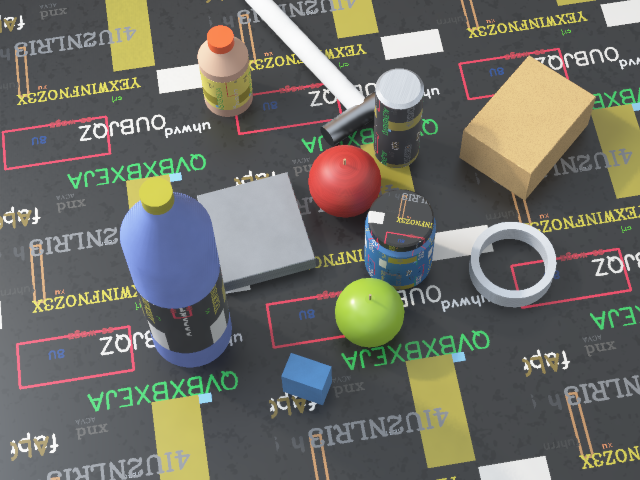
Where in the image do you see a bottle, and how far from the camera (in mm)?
(177, 274), 1261 mm

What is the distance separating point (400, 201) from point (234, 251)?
0.200m

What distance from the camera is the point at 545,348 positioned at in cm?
146.5

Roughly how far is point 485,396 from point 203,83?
1.593 feet

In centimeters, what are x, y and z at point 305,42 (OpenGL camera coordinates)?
(-1.7, 23.8, -162.4)

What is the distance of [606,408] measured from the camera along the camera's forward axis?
1.433 m

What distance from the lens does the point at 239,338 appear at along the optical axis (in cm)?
147.8

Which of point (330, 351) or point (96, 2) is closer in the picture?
point (330, 351)

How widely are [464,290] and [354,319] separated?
0.150 metres

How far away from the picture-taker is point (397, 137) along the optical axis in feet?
4.943

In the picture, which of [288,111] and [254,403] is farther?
[288,111]

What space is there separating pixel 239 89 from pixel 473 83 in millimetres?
284

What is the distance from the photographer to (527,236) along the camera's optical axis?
4.957 ft

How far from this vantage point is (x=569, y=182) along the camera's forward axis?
61.36 inches

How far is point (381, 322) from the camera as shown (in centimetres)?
141.7

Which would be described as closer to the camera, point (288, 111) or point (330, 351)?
point (330, 351)

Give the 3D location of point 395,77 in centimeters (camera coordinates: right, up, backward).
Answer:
(8.2, 17.7, -146.9)

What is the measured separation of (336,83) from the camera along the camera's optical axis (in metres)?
1.598
